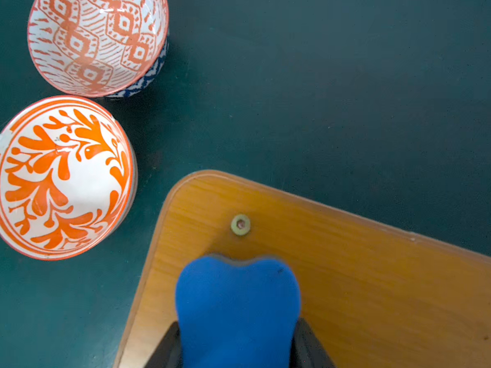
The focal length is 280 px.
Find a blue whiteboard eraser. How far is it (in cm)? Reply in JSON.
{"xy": [236, 296], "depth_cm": 8.3}
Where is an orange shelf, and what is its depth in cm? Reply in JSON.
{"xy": [426, 304], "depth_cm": 9.8}
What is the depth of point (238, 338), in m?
0.08
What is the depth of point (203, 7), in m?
0.28
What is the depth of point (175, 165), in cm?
26.3
